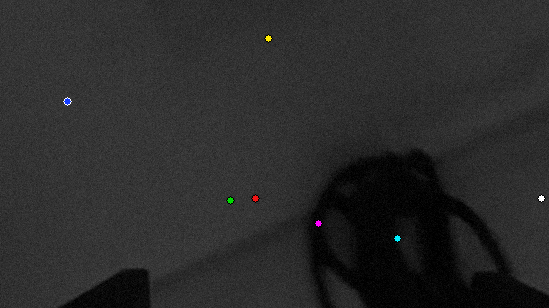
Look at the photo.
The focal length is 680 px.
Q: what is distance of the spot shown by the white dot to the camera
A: 0.174m
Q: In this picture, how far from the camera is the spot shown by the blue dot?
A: 0.164m
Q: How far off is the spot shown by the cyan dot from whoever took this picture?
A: 0.170m
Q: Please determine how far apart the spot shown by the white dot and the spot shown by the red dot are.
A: 0.073m
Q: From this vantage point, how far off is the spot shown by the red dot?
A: 0.174m
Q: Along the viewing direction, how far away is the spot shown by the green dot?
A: 0.174m
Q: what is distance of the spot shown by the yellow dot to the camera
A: 0.159m
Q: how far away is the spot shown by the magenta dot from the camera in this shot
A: 0.174m
